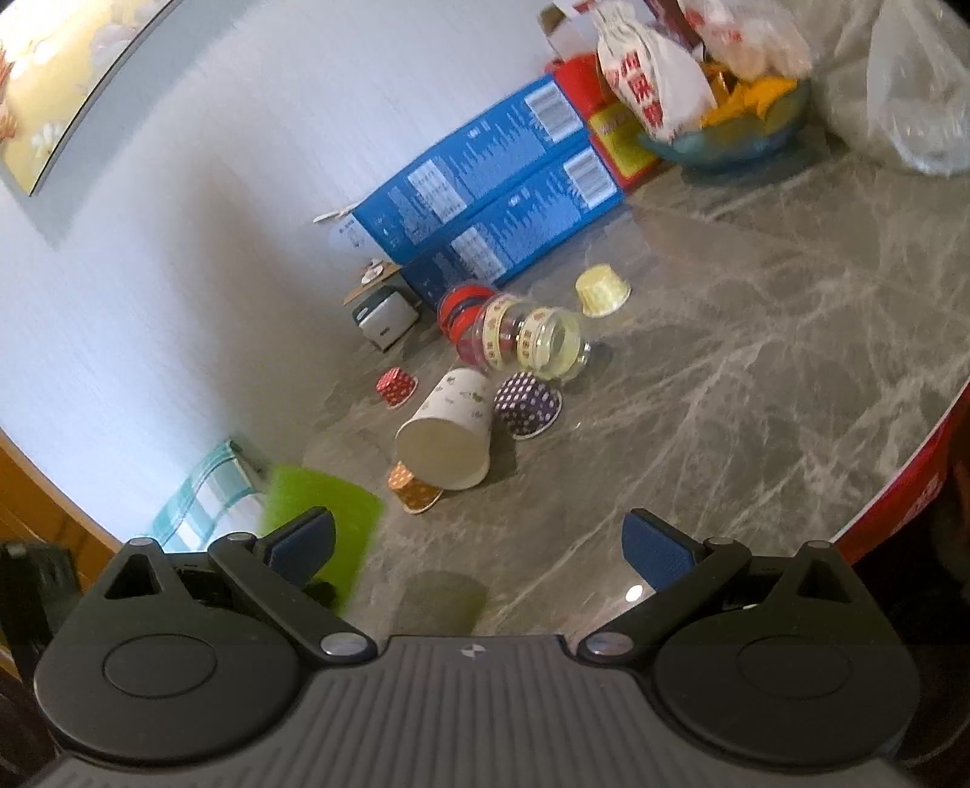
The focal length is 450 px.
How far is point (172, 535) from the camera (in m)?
0.891
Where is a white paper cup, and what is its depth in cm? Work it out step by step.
Pixel: (442, 444)
Endpoints: (402, 426), (490, 431)
Span in pixels = sqrt((490 - 402)^2 + (431 - 426)^2) = 88 px
True span ≈ 6.3 cm
Distance = focal length * true span / span in pixels = 450 * 6.3 / 88 = 32.2 cm
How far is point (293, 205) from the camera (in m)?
0.713
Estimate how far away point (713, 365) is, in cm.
26.4
